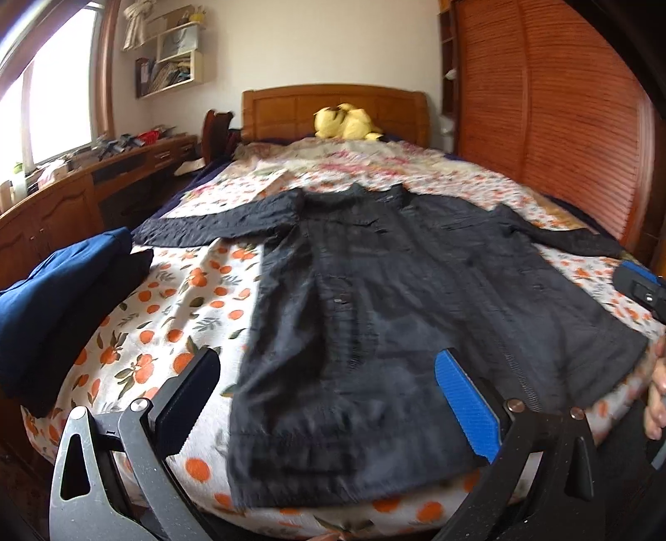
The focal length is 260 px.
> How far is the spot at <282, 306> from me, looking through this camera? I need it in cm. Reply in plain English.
Approximately 26.5 centimeters.
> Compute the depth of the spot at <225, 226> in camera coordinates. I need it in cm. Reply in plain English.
46.3 centimeters, roughly.
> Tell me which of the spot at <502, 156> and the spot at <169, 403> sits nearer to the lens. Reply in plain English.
It's the spot at <169, 403>.
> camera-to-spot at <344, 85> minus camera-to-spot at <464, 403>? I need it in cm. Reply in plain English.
By about 144.0 centimeters.
